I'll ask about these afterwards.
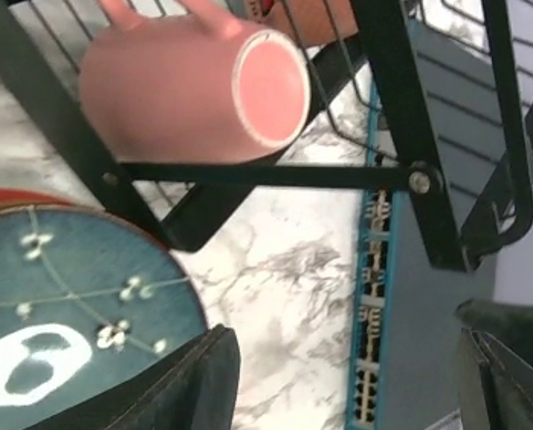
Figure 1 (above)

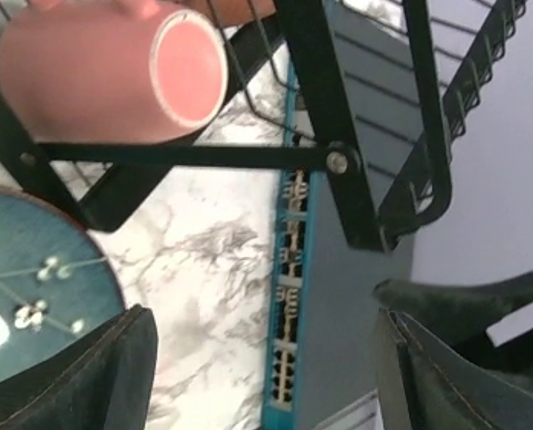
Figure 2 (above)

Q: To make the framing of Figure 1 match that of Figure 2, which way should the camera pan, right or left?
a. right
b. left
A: a. right
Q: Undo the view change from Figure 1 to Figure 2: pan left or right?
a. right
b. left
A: b. left
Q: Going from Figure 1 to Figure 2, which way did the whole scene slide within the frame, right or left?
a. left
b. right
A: a. left
